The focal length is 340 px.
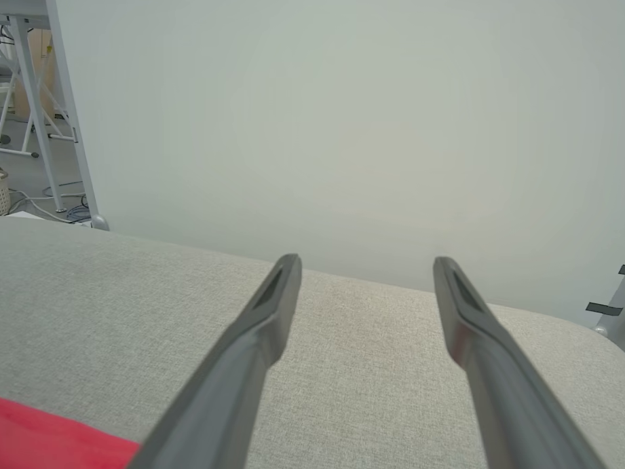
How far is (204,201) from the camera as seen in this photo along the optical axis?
30.33 inches

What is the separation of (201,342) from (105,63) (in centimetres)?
65.2

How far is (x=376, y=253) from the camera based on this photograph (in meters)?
0.687

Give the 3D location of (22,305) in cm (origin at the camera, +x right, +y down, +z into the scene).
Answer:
(-31.1, 7.7, 38.6)

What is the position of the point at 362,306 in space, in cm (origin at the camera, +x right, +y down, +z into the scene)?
(6.4, 9.3, 42.4)

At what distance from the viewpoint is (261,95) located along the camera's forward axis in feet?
2.061

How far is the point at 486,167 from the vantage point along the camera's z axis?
0.550 metres

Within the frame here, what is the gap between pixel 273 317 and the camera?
8.4 cm

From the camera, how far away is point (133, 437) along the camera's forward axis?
26.1 centimetres

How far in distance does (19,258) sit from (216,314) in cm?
29.8

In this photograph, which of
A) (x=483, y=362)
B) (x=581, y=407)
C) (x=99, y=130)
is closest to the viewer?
(x=483, y=362)

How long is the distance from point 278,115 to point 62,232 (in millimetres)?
400

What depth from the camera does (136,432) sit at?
264 mm

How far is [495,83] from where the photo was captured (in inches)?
19.49

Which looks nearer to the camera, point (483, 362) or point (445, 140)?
point (483, 362)

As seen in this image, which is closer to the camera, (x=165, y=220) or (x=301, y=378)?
(x=301, y=378)

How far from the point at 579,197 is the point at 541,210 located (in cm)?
6.3
